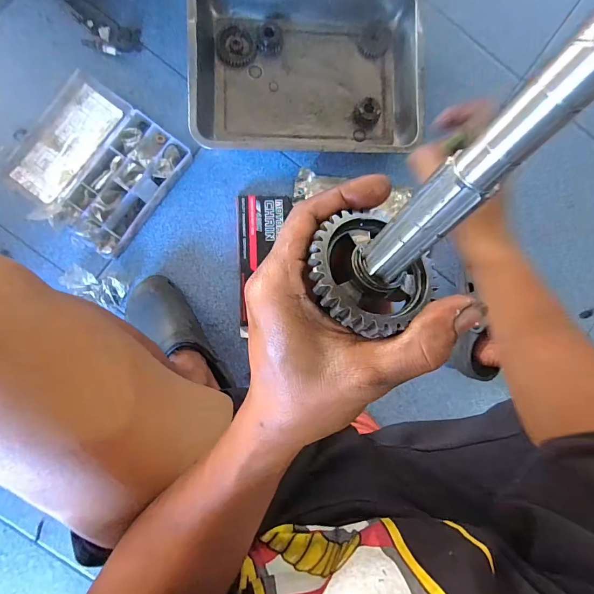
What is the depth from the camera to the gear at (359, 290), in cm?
17.4
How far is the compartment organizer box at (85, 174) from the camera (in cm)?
62.6
